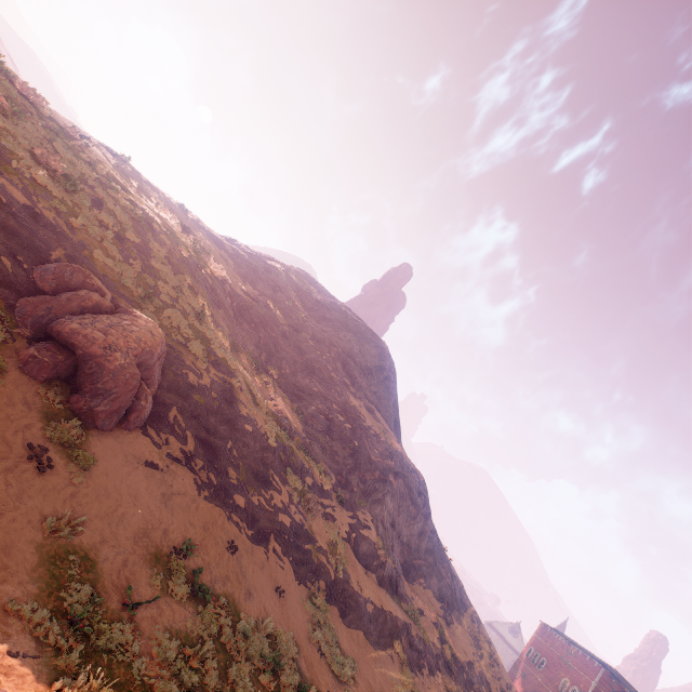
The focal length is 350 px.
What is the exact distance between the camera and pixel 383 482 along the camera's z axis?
92.3ft

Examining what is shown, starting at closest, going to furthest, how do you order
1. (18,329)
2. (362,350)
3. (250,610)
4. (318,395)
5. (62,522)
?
1. (62,522)
2. (18,329)
3. (250,610)
4. (318,395)
5. (362,350)

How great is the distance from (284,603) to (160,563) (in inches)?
240

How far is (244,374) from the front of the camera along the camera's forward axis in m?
20.6

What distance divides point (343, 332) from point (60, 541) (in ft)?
130

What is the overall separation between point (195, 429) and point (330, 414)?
15978mm

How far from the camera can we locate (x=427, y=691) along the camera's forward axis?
18.2 m

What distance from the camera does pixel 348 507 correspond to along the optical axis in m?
22.9

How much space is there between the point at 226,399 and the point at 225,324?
9661 mm

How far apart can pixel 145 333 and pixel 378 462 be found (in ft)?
72.9

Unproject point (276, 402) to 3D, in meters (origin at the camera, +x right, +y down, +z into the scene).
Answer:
(-4.75, 3.87, 23.56)

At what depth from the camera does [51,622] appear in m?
5.40

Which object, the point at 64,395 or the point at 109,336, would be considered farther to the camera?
the point at 109,336

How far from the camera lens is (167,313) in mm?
16688

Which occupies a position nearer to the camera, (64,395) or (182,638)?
(182,638)

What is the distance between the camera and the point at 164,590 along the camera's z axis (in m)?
8.25

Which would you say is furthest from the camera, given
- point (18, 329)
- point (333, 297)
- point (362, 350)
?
point (333, 297)

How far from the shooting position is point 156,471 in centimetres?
1109

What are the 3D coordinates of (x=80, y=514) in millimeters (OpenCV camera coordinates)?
(-6027, 3817, 7855)

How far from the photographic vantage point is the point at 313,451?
938 inches

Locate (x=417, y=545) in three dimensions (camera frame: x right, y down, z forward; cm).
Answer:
(666, 1847, 3203)

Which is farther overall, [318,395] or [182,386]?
[318,395]

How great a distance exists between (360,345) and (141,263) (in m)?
32.5
